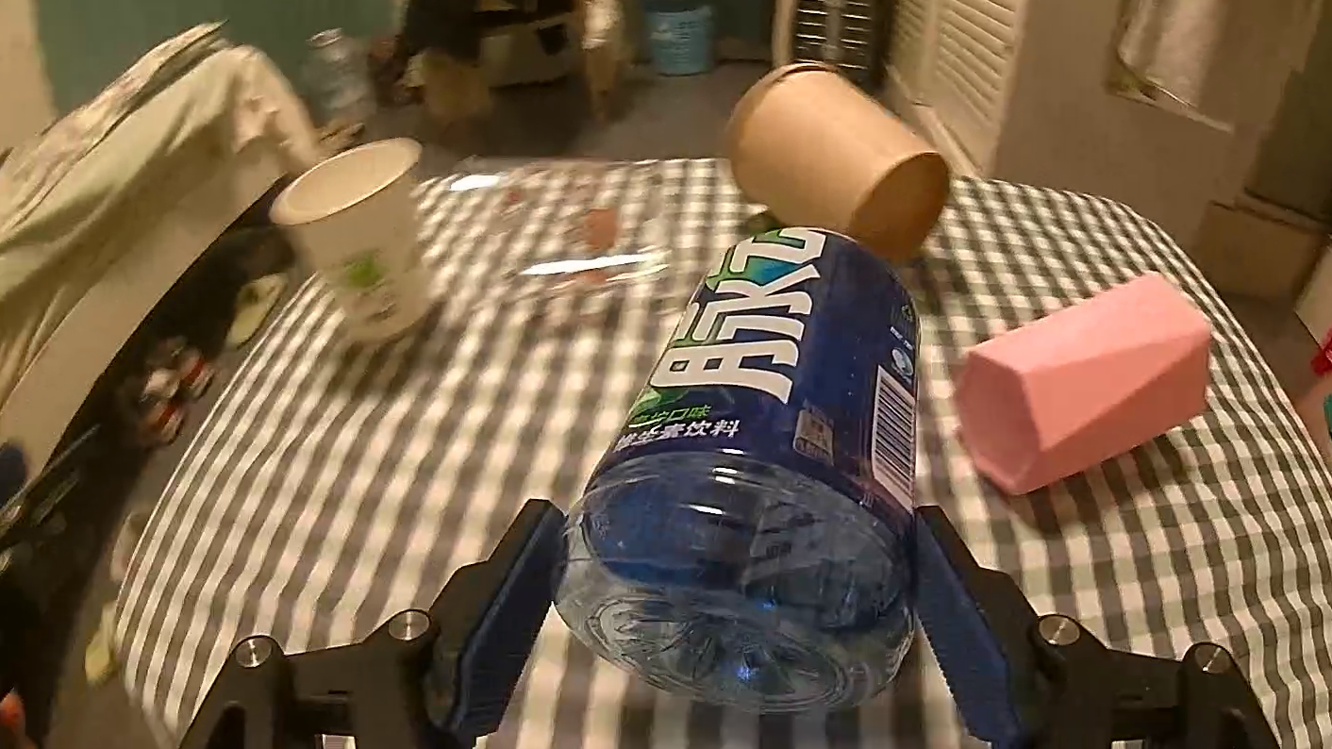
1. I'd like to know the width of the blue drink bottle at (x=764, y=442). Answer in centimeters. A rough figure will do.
6
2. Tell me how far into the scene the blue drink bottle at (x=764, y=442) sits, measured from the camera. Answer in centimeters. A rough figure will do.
10
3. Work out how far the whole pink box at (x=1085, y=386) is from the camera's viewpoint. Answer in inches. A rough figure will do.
6
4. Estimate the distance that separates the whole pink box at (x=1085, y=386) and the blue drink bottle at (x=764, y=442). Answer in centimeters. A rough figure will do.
13
